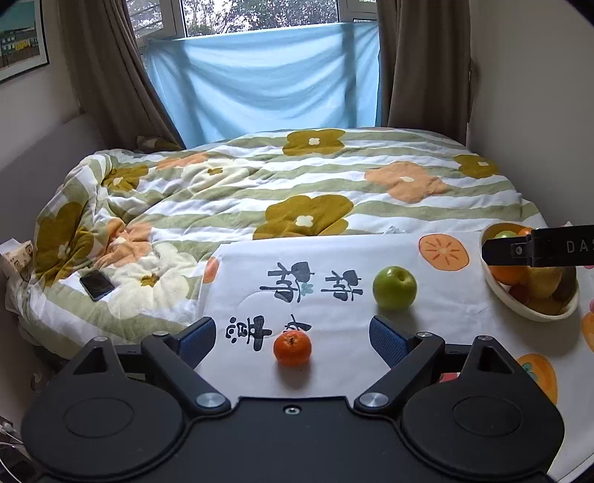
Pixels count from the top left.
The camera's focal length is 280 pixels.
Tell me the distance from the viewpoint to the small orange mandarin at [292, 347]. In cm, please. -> 26.7 centimetres
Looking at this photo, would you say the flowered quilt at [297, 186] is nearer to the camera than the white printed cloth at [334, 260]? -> Nope
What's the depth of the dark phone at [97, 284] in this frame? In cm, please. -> 65.8 centimetres
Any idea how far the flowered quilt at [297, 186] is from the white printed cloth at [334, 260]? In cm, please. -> 57.4 centimetres
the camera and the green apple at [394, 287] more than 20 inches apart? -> Nope
